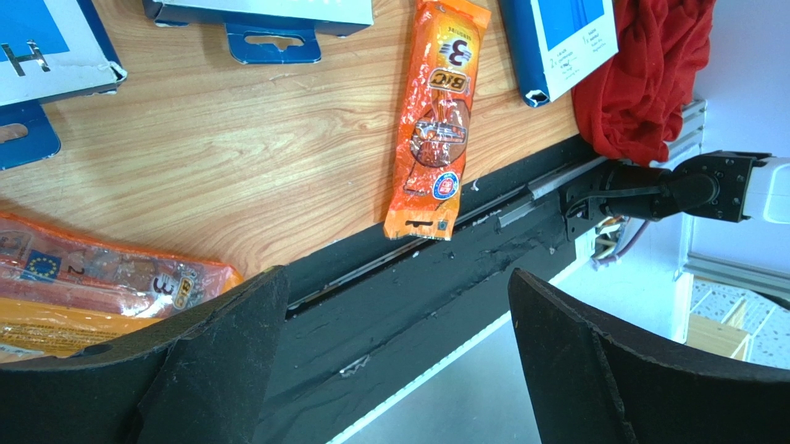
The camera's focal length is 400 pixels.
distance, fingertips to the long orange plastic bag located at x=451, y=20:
222 millimetres
